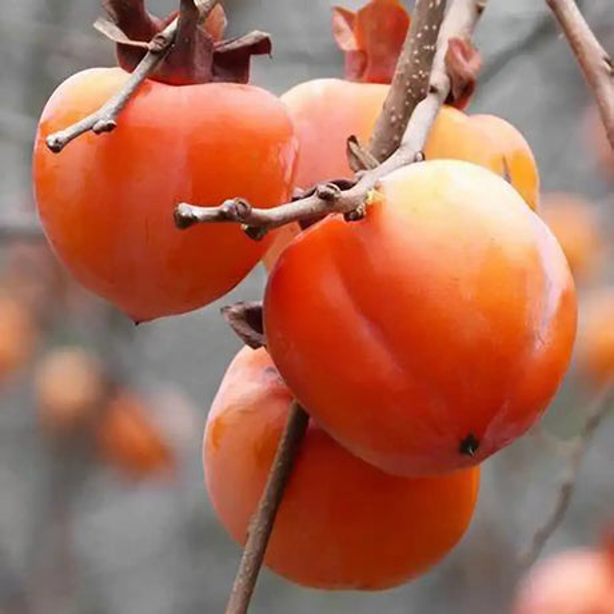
From the viewpoint of this photo, the orange persimmon at column 162, row 175 is 0.560 m away.
Between the ripe persimmon at column 425, row 321 and the persimmon calyx at column 462, row 71, the one lying at greater depth is the persimmon calyx.
Going straight from the out-of-focus fruit at column 132, row 438 to the orange persimmon at column 162, row 175 covers 1.016 m.
distance from the point at column 160, row 351 to the persimmon calyx at column 462, row 71 is roughly 1.574 m
Between the out-of-focus fruit at column 132, row 438 and the point at column 160, row 351, the one that comes first in depth is the out-of-focus fruit at column 132, row 438.
Between the point at column 589, row 260 and the point at column 370, row 108, the one more in the foreground is the point at column 370, row 108.
Looking through the camera, the point at column 386, row 495 is about 0.624 m away.
The estimated distance from the point at column 386, row 495 to the ripe persimmon at column 425, row 321 is 0.099 m.
